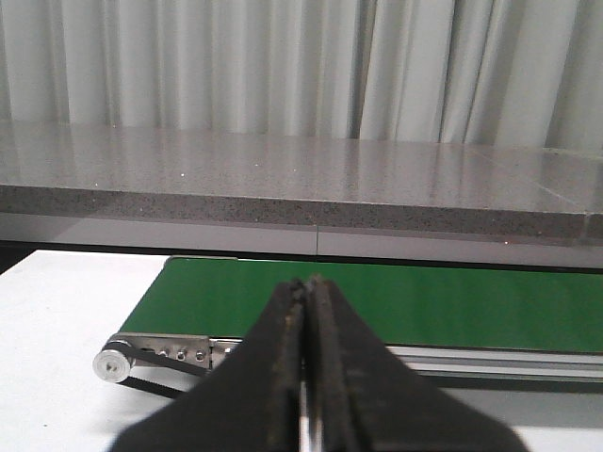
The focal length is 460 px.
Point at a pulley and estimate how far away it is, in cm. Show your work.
Location: (113, 363)
Endpoints: (93, 359), (129, 373)
Size in the image = √((129 − 93)² + (373 − 359)²) = 39 px
True size ≈ 2.8 cm
Distance from the camera = focal length × true size / size in the image = 460 × 2.8 / 39 = 33.0 cm
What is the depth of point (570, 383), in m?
0.440
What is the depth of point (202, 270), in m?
0.485
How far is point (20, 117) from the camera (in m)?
1.240
